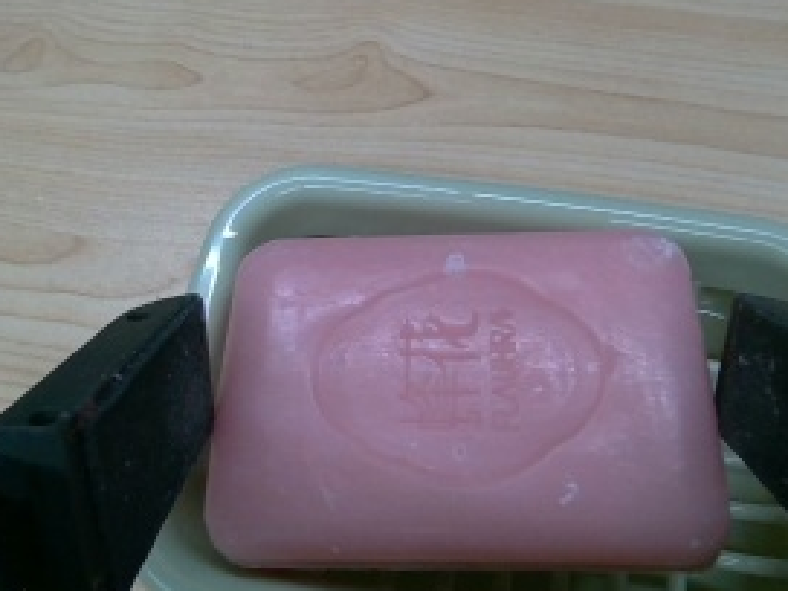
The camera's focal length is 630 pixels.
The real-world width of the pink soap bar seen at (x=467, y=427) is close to 67 mm.
